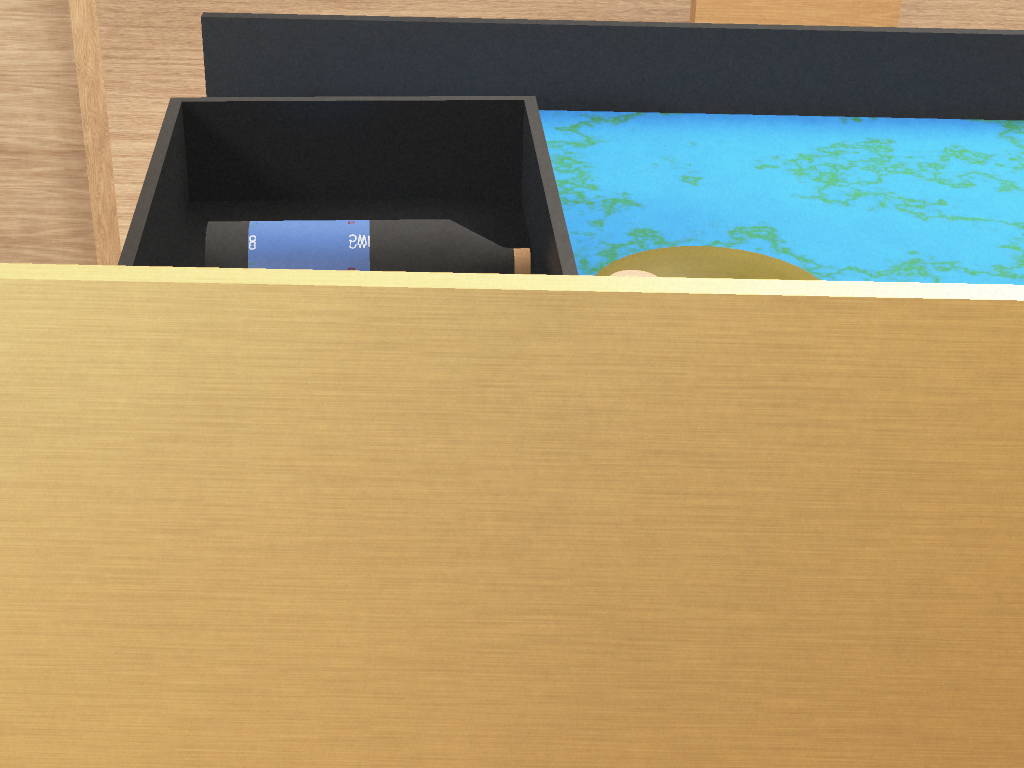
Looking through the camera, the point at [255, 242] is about 1.6 meters away.
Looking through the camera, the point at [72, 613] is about 1.0 meters away.
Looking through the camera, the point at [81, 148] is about 2.7 meters away.
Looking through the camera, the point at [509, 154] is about 1.9 meters away.
